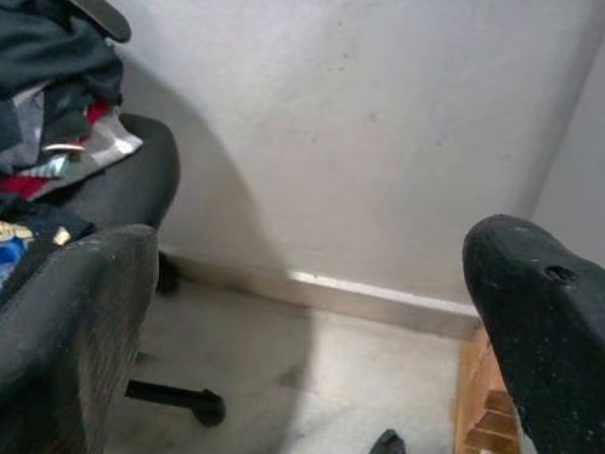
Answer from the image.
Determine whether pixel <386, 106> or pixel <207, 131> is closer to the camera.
pixel <386, 106>
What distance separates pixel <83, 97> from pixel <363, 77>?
approx. 341 mm
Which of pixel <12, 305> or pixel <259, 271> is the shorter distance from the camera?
pixel <12, 305>
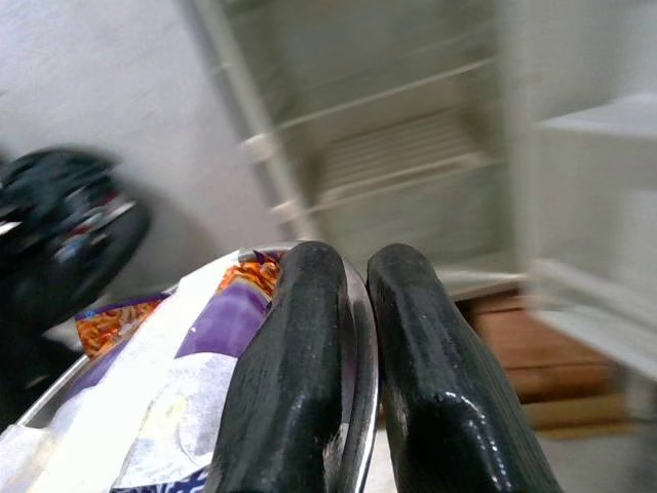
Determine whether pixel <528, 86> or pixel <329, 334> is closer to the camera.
pixel <329, 334>
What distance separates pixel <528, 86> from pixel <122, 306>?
approx. 499 mm
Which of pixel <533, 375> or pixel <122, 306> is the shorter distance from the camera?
pixel <122, 306>
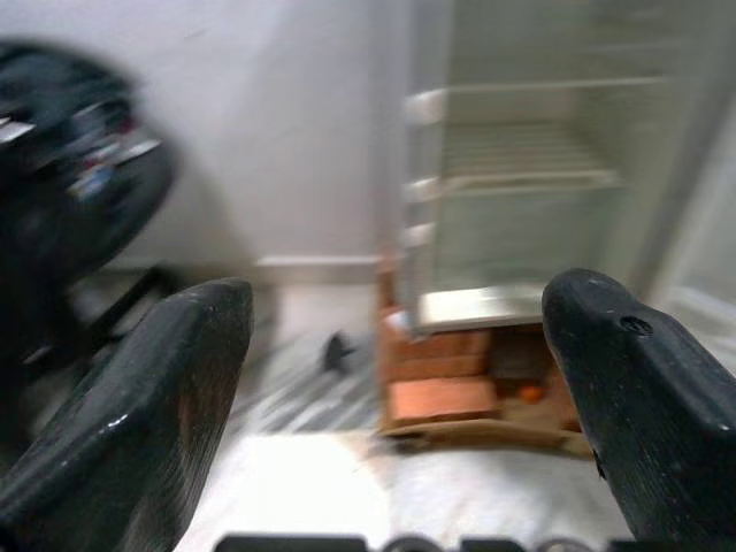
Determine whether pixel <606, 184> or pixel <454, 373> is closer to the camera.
pixel <606, 184>
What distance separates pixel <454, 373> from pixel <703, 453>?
approx. 967 mm
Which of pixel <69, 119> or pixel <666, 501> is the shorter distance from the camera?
pixel <666, 501>
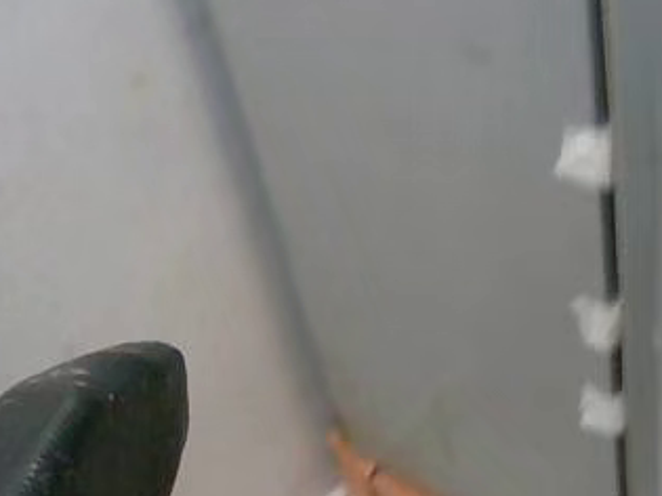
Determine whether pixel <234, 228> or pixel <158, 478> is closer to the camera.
pixel <158, 478>
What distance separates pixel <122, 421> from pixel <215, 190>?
approx. 843 mm
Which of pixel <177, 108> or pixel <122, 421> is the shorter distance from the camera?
pixel <122, 421>
